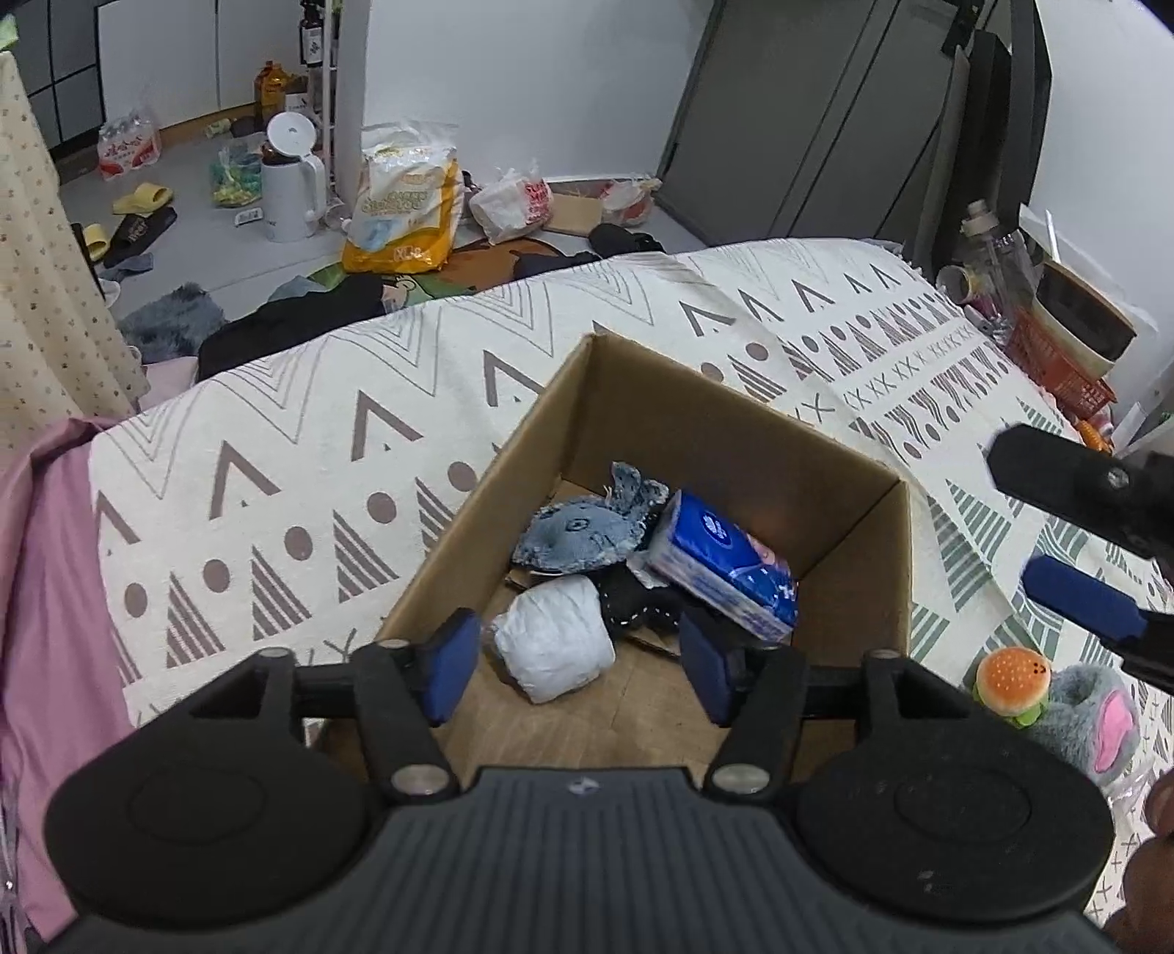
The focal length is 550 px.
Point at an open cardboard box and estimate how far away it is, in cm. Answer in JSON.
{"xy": [742, 448], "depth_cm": 22.9}
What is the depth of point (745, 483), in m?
0.24
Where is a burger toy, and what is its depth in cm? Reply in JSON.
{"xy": [1012, 680], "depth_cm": 21.8}
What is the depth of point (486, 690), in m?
0.21
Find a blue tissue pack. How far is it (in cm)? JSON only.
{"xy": [723, 563], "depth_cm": 22.3}
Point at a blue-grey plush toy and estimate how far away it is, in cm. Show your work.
Position in the image: (579, 533)
Edges: (527, 568), (663, 484)
Apparent size = √((663 − 527)² + (568 − 484)²) = 160 px
True size ≈ 7.0 cm
Distance from the camera = focal length × true size / apparent size = 550 × 7.0 / 160 = 24.1 cm
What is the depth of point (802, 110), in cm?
101.1
